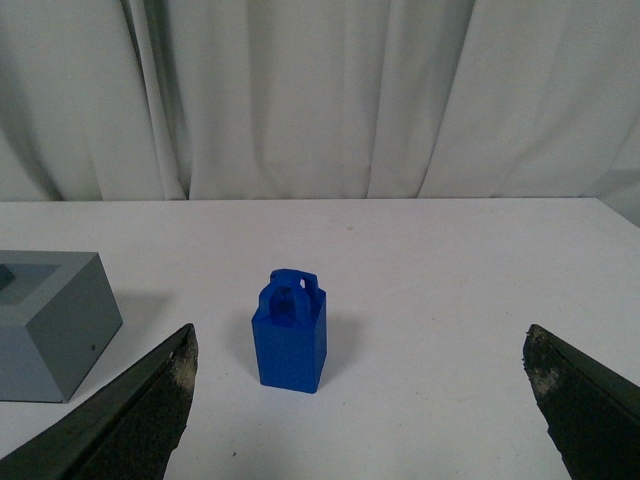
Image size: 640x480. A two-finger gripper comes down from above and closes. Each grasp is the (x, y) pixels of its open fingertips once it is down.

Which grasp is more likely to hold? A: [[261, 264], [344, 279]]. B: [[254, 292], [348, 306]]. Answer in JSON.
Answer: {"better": "B", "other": "misses"}

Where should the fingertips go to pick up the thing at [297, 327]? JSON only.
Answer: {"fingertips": [[243, 299], [344, 320]]}

